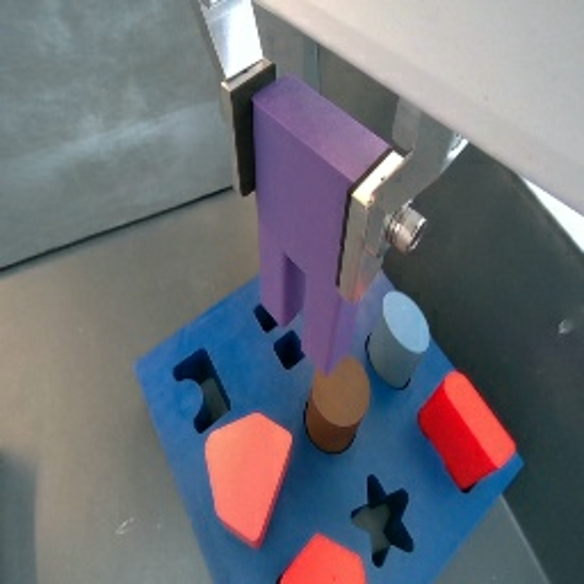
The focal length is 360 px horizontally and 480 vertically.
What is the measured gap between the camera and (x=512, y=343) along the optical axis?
292 mm

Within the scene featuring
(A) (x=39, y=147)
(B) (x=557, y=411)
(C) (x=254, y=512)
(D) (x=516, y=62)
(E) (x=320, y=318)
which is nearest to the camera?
(D) (x=516, y=62)

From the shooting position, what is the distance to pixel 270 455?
22.3 centimetres

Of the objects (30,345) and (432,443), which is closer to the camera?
(432,443)

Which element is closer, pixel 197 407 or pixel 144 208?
pixel 197 407

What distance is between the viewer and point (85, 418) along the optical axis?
1.077ft

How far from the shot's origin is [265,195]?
0.154 meters

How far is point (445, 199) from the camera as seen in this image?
0.328 metres

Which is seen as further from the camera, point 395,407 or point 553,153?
point 395,407

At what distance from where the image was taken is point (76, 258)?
40.2 centimetres

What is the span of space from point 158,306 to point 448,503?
0.302m

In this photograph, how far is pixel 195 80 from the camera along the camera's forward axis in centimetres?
42.3

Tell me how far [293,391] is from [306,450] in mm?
38

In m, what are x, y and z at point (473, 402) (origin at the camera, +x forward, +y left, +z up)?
(0.242, -0.129, -0.057)

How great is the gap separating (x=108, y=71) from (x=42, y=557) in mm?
364

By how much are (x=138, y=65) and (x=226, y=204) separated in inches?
6.04

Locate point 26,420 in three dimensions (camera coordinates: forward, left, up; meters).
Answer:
(0.325, 0.239, -0.089)

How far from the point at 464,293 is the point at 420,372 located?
0.241 ft

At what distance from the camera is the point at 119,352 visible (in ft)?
1.171

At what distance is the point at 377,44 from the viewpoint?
0.250ft

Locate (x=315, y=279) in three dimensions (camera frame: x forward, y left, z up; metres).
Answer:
(0.153, -0.013, 0.004)

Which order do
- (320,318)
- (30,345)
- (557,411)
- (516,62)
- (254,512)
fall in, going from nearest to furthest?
1. (516,62)
2. (320,318)
3. (254,512)
4. (557,411)
5. (30,345)

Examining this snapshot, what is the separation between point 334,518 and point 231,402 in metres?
0.102
